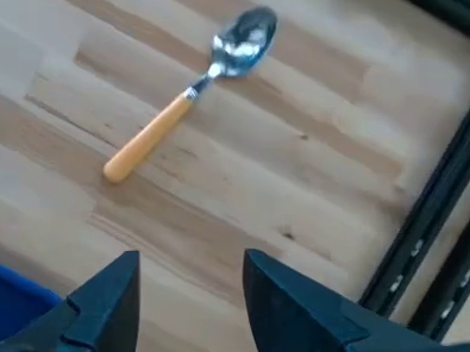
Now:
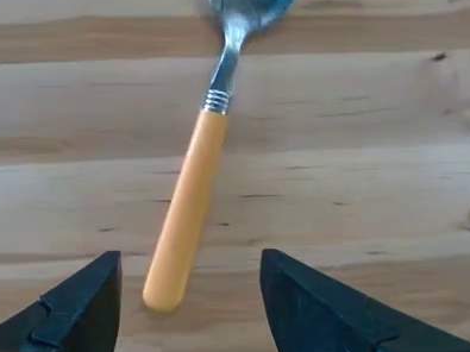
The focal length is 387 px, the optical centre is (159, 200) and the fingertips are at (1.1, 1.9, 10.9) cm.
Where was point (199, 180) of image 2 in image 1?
[160, 127]
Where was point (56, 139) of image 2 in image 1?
[107, 67]
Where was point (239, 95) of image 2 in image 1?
[202, 99]
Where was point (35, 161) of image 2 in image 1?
[92, 72]
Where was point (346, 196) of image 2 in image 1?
[230, 177]
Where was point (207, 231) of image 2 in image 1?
[153, 155]
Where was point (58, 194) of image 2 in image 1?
[94, 94]
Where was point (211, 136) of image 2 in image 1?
[178, 107]
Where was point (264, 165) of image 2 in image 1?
[197, 138]
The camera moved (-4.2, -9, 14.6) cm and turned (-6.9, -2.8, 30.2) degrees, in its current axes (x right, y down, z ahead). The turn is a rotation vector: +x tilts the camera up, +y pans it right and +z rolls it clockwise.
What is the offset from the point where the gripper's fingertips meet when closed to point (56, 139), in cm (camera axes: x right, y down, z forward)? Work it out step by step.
In image 1: (107, 67)
Lens distortion: small
With the camera's turn undone = (107, 67) rotated by (6.9, 2.8, -30.2) degrees = (49, 58)
Parallax in y = 58 - 139 = -81 px
Pixels from centre = 58 - 200 = -142 px
Depth = (focal length * move down - pixels from centre * move ahead) / parallax = (387 * (-9) - (-142) * 14.6) / (-81) = (-3483 - (-2073.2)) / (-81) = -1409.8 / (-81) = 17.4 cm
Right of the camera = (x - centre x) * depth / focal length = (56 - 159) * 17.4 / 387 = -4.6 cm
Down from the camera = (y - centre y) * depth / focal length = (139 - 200) * 17.4 / 387 = -2.7 cm
Offset = (right, down, depth) - fingertips = (-4.6, -2.7, 17.4) - (1.1, 1.9, 10.9) = (-5.7, -4.6, 6.5) cm
Between the fingers? no
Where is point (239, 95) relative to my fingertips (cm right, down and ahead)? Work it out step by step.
In image 1: (202, 99)
Lens distortion: small
With the camera's turn undone = (202, 99) rotated by (6.9, 2.8, -30.2) degrees = (151, 36)
Parallax in x = 151 - 239 = -88 px
Pixels from centre = 151 - 159 = -8 px
Depth = (focal length * move right - pixels from centre * move ahead) / parallax = (387 * (-4.2) - (-8) * 14.6) / (-88) = (-1625.4 - (-116.8)) / (-88) = -1508.6 / (-88) = 17.1 cm
Right of the camera = (x - centre x) * depth / focal length = (239 - 159) * 17.1 / 387 = 3.5 cm
Down from the camera = (y - centre y) * depth / focal length = (95 - 200) * 17.1 / 387 = -4.6 cm
Offset = (right, down, depth) - fingertips = (3.5, -4.6, 17.1) - (1.1, 1.9, 10.9) = (2.4, -6.5, 6.2) cm
Between the fingers? no
